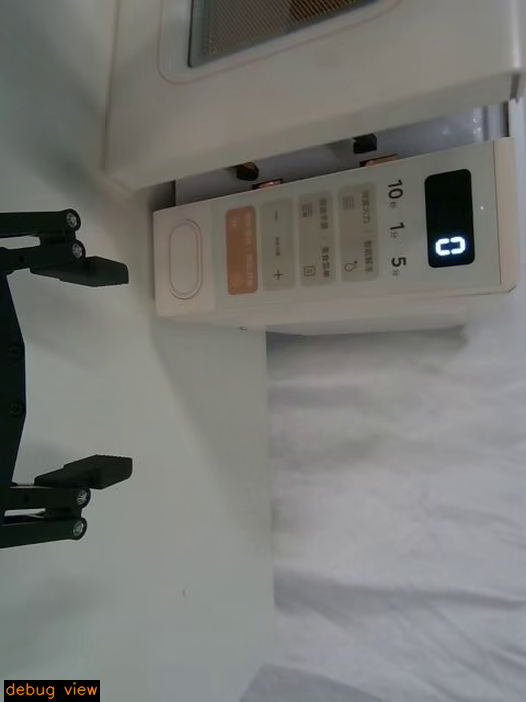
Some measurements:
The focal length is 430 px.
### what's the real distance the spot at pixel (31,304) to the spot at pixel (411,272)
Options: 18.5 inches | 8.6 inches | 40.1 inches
8.6 inches

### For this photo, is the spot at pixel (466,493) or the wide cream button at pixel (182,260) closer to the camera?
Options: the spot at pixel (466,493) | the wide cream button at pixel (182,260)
the wide cream button at pixel (182,260)

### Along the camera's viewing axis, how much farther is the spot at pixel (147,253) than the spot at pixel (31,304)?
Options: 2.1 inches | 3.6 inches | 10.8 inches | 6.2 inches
3.6 inches

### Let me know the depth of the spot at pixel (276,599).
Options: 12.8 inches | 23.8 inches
23.8 inches

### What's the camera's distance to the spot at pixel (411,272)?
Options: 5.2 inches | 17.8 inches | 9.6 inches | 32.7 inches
9.6 inches

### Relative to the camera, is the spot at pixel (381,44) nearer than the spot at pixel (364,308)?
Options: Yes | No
Yes

